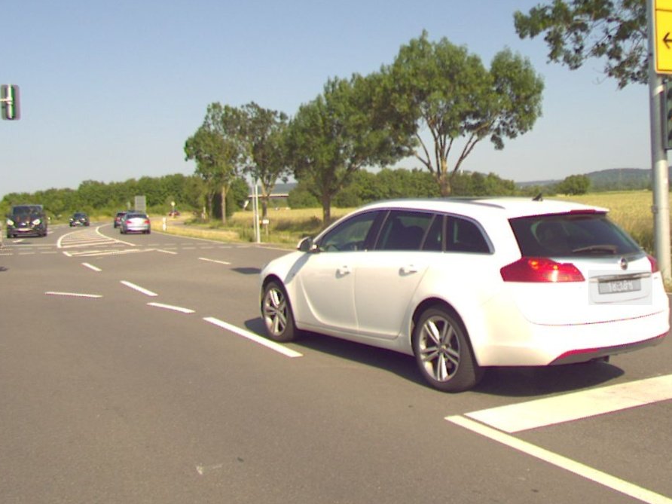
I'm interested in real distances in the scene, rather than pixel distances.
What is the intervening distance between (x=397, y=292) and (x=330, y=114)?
37877mm

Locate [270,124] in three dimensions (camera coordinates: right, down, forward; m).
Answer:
(-4.97, -9.55, 57.79)

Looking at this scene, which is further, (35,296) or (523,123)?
(523,123)

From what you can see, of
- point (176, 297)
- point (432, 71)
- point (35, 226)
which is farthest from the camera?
point (35, 226)

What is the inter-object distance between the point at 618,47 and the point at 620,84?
146 inches

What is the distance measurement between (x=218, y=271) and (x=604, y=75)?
1576 cm

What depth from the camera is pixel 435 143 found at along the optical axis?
34.2 meters

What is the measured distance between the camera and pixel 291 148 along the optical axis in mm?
50396

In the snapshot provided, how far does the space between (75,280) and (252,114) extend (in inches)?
1756

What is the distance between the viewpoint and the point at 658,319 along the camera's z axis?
4.72 metres

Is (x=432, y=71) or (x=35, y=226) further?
(x=35, y=226)

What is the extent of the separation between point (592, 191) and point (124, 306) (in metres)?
7.84

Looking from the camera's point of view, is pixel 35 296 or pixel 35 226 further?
pixel 35 226

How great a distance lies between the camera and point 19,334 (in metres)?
9.35

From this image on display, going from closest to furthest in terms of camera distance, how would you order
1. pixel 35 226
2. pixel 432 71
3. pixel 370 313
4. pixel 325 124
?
pixel 370 313
pixel 432 71
pixel 325 124
pixel 35 226

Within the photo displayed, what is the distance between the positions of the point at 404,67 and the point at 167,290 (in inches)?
810

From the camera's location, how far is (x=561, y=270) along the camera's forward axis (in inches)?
195

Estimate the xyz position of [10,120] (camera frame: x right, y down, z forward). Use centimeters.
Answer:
(-1243, -495, 2936)

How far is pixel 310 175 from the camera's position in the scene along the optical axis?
164 feet

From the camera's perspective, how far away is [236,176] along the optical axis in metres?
74.6

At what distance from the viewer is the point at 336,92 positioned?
1753 inches

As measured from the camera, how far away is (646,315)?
4.72m

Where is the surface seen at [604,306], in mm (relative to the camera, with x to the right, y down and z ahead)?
(1709, 332, 4697)
